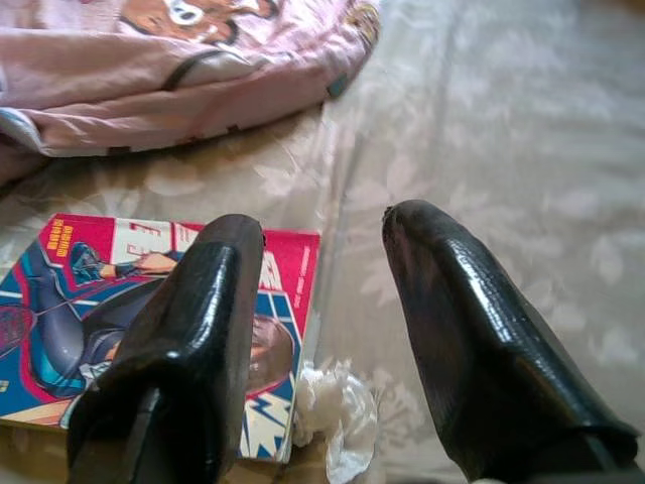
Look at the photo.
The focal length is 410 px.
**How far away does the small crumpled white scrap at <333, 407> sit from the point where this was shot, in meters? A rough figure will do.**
0.22

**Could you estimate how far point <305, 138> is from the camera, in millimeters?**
376

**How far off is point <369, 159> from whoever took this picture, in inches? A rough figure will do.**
14

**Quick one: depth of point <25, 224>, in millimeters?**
317

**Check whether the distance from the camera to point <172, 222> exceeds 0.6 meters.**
No.

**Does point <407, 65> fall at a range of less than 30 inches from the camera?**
Yes.

